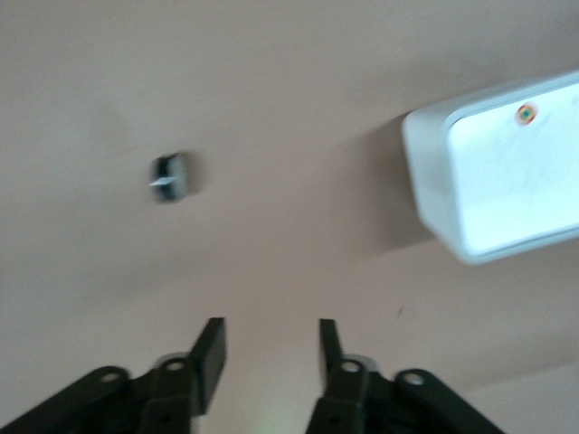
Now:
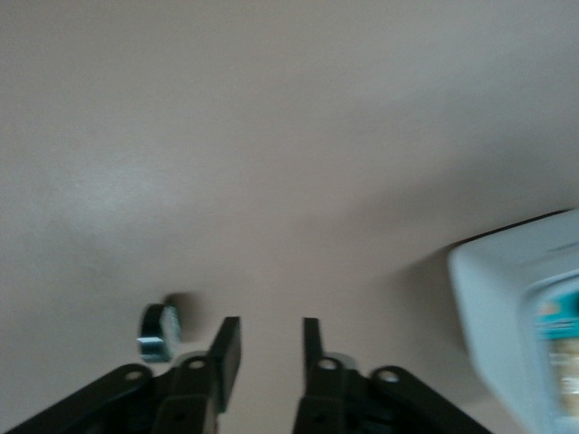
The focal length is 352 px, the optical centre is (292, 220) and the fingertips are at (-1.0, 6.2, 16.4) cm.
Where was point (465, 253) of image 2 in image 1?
[414, 115]
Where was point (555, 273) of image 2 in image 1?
[464, 105]
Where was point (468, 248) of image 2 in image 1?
[417, 111]
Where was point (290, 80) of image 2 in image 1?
out of view
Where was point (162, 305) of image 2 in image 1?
[171, 156]
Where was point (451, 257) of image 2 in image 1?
[404, 122]
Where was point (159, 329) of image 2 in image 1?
[170, 173]
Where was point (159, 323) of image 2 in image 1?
[170, 169]
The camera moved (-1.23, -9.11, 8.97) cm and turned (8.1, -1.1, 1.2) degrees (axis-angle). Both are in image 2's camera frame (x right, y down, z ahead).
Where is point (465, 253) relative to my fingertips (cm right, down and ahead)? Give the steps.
Match in image 1: (414, 115)
Lens distortion: small
Without the rotation = (414, 115) rotated by (-8.1, 1.1, -1.2) degrees = (416, 164)
Shift in y = 164 - 253 = -89 px
Pixels from centre = 164 - 220 = -56 px
Depth = (focal length * move down - pixels from centre * move ahead) / shift = (352 * (-9.11) - (-56) * 8.97) / (-89) = (-3206.72 - (-502.32)) / (-89) = -2704.4 / (-89) = 30.4 cm
Right of the camera ≈ 15.1 cm
Down from the camera ≈ 2.9 cm
From the fingertips = (right, down, depth) - fingertips = (15.1, 2.9, 30.4) - (-1.0, 6.2, 16.4) = (16.1, -3.3, 14.0) cm
Between the fingers? no
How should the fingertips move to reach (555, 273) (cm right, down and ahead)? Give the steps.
Match in image 1: (464, 105)
Lens distortion: small
Without the rotation = (464, 105) rotated by (-8.1, 1.1, -1.2) degrees = (464, 154)
Shift in y = 154 - 273 = -119 px
Pixels from centre = 154 - 220 = -66 px
Depth = (focal length * move down - pixels from centre * move ahead) / shift = (352 * (-9.11) - (-66) * 8.97) / (-119) = (-3206.72 - (-592.02)) / (-119) = -2614.7 / (-119) = 22.0 cm
Right of the camera ≈ 16.6 cm
Down from the camera ≈ 3.3 cm
From the fingertips = (right, down, depth) - fingertips = (16.6, 3.3, 22.0) - (-1.0, 6.2, 16.4) = (17.6, -2.9, 5.6) cm
Between the fingers? no
